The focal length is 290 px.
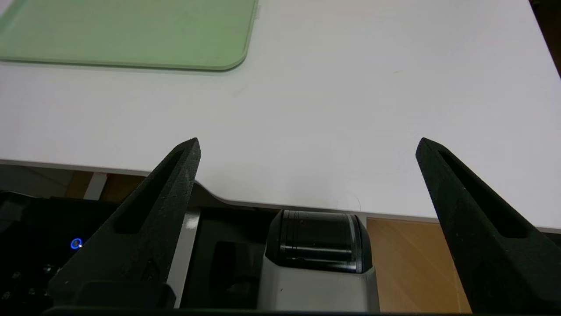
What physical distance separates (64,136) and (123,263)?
1.197ft

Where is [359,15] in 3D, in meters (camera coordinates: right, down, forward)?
(0.113, -0.214, 0.417)

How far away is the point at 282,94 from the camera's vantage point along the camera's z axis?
1.178ft

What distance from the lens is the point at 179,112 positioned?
35.2 cm

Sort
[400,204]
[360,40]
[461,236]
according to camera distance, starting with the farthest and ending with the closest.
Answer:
[360,40]
[400,204]
[461,236]

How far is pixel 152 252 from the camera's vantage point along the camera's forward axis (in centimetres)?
7.6

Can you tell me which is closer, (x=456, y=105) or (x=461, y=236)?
(x=461, y=236)

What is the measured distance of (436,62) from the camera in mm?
374

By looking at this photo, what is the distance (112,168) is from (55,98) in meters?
0.145

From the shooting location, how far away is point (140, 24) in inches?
16.49

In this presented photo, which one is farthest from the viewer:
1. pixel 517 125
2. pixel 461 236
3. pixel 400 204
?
pixel 517 125

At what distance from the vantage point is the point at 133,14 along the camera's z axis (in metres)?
0.429

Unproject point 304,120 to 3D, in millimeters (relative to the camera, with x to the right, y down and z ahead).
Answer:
(26, -48, 342)

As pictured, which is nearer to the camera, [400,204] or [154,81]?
[400,204]

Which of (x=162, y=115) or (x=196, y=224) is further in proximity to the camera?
(x=196, y=224)

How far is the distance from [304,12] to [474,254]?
42.2cm

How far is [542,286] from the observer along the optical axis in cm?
6.0

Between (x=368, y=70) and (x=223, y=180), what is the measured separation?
23.2 cm

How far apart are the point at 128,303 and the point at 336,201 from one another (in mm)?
257

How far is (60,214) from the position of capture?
37.5 cm

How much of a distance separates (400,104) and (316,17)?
18.4 centimetres

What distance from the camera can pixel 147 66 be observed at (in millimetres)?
382

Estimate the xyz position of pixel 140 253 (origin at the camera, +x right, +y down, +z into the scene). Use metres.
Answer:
(-0.035, 0.023, 0.069)
